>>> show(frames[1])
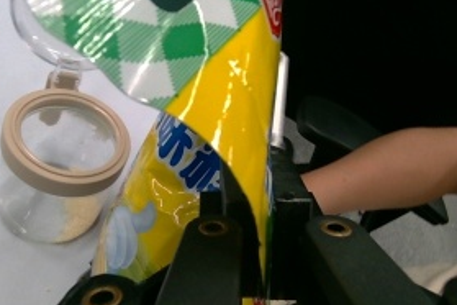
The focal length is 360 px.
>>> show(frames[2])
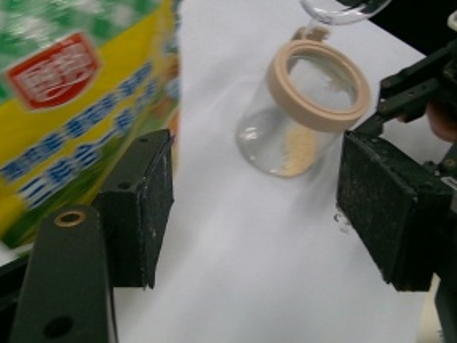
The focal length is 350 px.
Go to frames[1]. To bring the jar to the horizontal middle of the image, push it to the right.
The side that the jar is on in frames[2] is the right.
